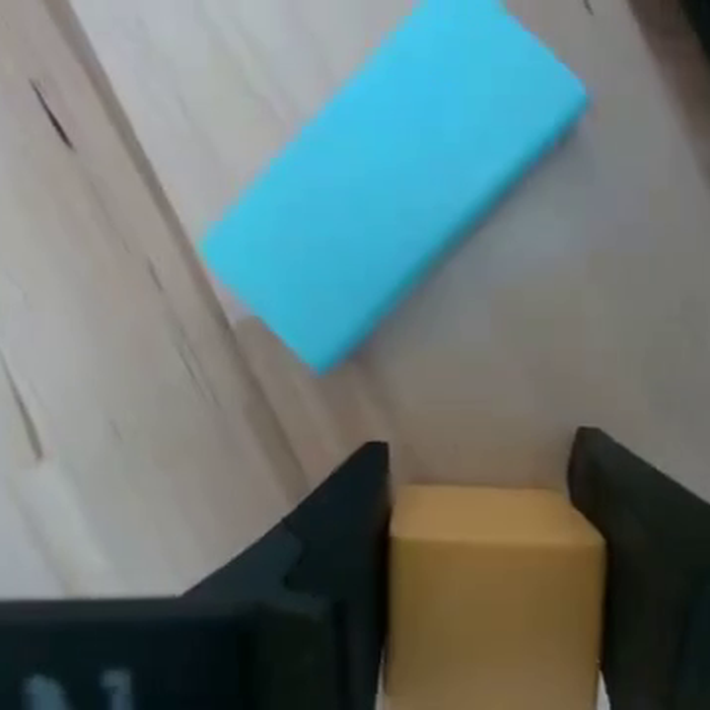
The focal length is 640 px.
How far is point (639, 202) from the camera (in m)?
0.103
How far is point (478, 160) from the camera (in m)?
0.091
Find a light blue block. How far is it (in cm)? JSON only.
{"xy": [460, 101], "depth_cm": 9.0}
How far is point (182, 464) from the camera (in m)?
0.115
